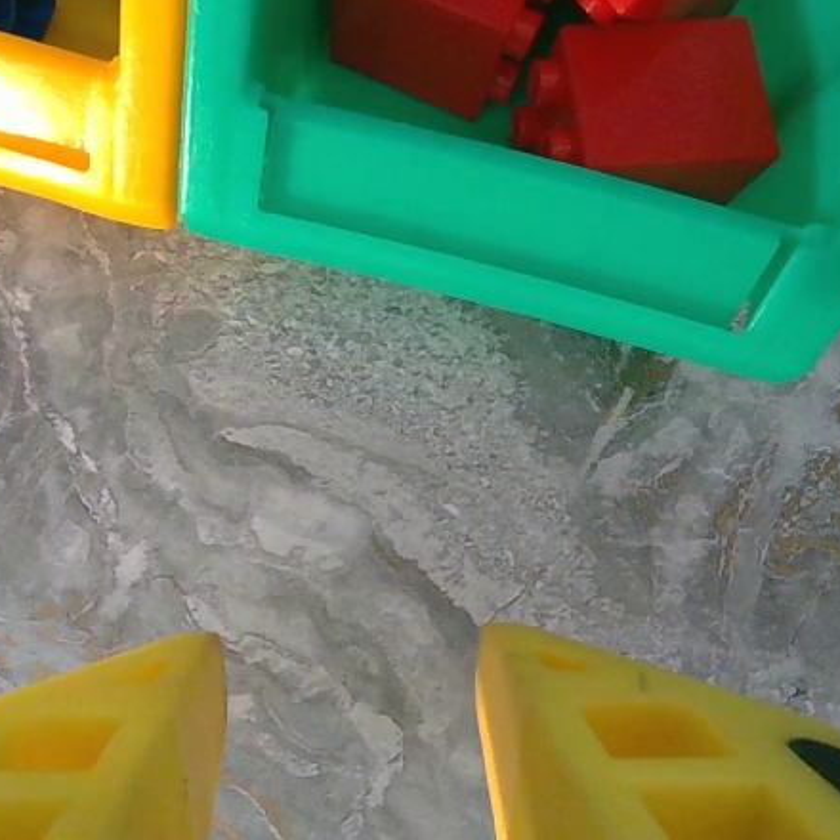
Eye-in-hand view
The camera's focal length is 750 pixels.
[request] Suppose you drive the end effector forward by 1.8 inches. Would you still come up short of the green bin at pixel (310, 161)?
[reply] yes
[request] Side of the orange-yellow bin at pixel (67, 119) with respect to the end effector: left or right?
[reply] left
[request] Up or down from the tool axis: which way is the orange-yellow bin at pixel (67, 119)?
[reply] up
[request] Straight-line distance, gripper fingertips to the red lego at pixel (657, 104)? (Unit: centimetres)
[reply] 11.8
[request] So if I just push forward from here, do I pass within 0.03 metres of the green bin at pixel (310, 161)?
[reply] no
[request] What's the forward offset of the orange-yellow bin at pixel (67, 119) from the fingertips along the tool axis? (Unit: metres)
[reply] 0.073
